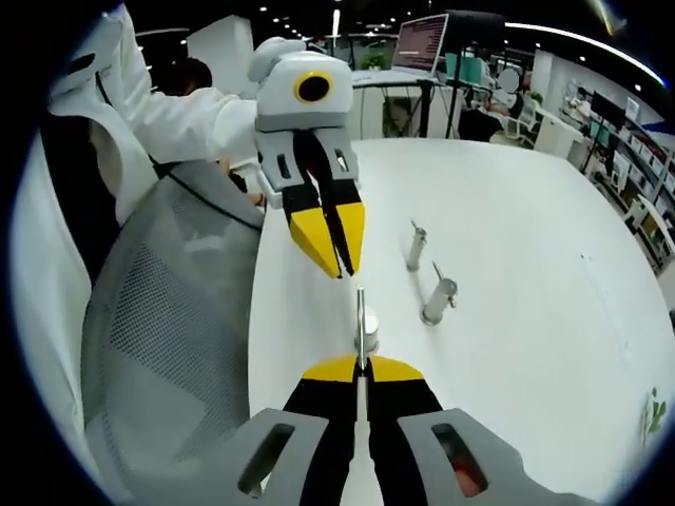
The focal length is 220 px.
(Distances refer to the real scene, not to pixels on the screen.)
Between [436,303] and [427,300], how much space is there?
0.171 feet

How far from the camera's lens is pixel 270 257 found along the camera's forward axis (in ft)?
0.99

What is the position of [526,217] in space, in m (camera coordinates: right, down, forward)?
(0.344, -0.080, 0.335)

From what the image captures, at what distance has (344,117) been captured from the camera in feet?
0.54

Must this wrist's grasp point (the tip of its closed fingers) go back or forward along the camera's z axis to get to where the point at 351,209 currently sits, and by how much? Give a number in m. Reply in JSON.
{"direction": "forward", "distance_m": 0.024}

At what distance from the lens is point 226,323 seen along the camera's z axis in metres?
0.24

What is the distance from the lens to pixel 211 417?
15.7 cm

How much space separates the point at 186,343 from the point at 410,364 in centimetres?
23.9

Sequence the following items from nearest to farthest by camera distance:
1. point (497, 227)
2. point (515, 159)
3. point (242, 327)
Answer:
point (242, 327), point (497, 227), point (515, 159)

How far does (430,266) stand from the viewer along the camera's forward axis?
27.8 centimetres

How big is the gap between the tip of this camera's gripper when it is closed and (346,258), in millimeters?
65

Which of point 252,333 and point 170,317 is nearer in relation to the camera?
point 170,317

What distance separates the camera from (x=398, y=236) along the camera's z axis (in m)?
0.31

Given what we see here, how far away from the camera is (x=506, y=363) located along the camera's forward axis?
187 mm

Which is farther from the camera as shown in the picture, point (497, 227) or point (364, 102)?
point (364, 102)

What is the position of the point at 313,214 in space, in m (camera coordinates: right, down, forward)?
(-0.024, -0.028, 0.140)

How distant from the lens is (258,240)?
1.135 feet

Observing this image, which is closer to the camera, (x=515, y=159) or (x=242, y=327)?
(x=242, y=327)

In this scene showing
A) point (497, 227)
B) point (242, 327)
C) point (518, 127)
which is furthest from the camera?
point (518, 127)

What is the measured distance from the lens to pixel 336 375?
8.6cm

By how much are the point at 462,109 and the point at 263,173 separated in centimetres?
239.9

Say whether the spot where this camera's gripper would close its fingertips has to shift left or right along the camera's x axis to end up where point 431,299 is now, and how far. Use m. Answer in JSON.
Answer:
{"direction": "right", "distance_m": 0.075}

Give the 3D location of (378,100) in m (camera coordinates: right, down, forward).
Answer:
(0.237, -1.380, 1.599)

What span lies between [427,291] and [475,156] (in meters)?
0.46

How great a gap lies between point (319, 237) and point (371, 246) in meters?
0.18

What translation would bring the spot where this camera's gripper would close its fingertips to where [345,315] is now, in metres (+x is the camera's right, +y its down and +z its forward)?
(-0.010, 0.001, 0.117)

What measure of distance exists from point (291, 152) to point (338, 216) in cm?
6.5
